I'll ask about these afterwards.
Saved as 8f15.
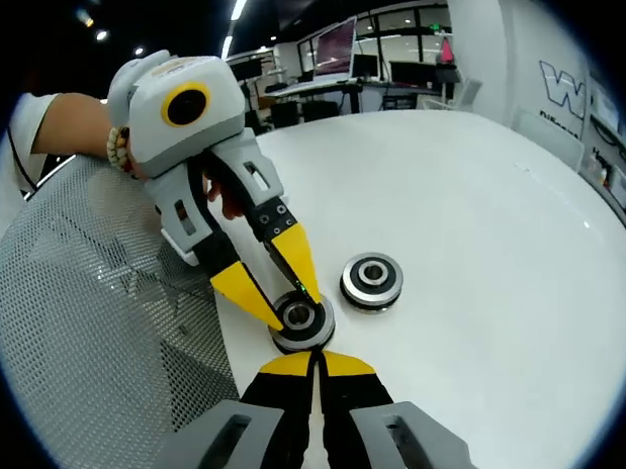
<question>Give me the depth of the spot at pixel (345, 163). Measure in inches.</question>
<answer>approx. 12.3 inches</answer>
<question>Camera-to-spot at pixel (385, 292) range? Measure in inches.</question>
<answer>approx. 5.0 inches</answer>
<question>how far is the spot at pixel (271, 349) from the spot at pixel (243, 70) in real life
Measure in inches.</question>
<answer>approx. 158.7 inches</answer>
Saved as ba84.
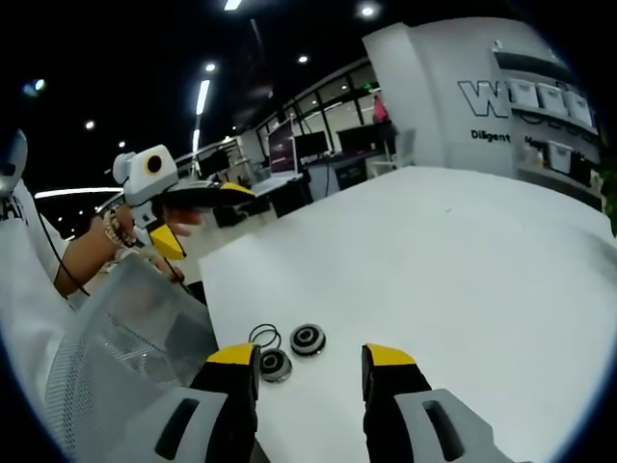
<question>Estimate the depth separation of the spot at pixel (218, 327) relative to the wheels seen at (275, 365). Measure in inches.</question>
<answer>approx. 4.0 inches</answer>
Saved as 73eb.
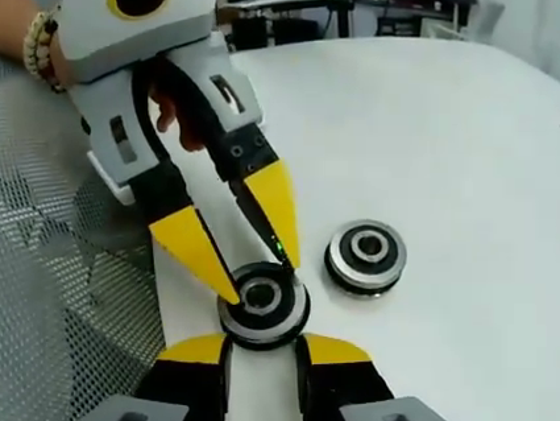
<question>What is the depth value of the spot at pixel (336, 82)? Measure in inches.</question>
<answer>approx. 13.8 inches</answer>
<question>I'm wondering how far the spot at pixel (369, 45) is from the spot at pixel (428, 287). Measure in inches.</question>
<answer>approx. 22.2 inches</answer>
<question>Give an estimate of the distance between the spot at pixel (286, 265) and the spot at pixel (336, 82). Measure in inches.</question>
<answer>approx. 12.1 inches</answer>
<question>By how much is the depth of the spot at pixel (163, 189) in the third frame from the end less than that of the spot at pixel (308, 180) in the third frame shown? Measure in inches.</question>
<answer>4.0 inches</answer>
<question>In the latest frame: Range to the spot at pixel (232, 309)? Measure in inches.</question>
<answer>approx. 4.9 inches</answer>
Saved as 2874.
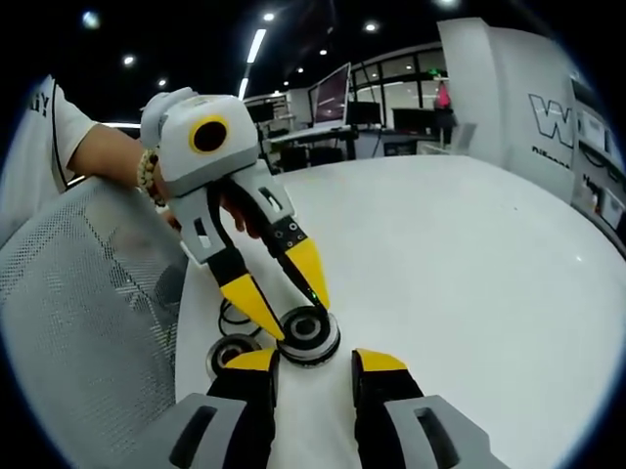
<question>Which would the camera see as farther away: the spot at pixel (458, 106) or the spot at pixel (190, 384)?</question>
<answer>the spot at pixel (458, 106)</answer>
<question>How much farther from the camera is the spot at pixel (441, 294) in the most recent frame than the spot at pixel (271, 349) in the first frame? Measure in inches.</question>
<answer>1.2 inches</answer>
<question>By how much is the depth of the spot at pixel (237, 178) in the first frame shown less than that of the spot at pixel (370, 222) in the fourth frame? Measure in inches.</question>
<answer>6.0 inches</answer>
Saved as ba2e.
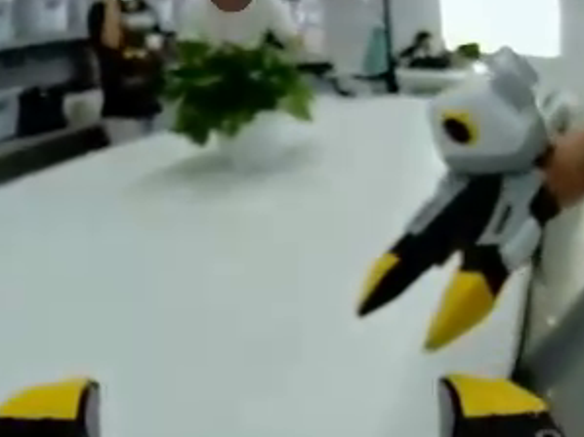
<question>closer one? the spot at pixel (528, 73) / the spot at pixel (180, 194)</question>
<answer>the spot at pixel (528, 73)</answer>
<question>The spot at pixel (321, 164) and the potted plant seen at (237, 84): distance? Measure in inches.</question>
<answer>approx. 10.2 inches</answer>
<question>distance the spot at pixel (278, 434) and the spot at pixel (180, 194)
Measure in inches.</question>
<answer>approx. 23.2 inches</answer>
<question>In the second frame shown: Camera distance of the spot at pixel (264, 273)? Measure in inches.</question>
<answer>approx. 16.4 inches</answer>
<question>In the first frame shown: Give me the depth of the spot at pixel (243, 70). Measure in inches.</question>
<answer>approx. 106.3 inches</answer>
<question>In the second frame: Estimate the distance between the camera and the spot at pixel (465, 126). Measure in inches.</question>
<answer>approx. 56.8 inches</answer>
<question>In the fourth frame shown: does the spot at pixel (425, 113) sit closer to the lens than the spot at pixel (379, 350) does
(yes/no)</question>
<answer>no</answer>
